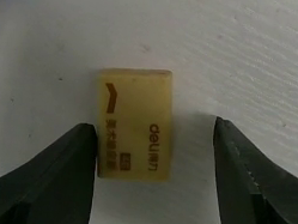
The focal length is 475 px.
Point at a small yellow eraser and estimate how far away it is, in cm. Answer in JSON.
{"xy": [134, 124], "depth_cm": 13.9}
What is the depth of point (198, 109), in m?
0.150
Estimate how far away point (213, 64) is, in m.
0.148
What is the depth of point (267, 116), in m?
0.150
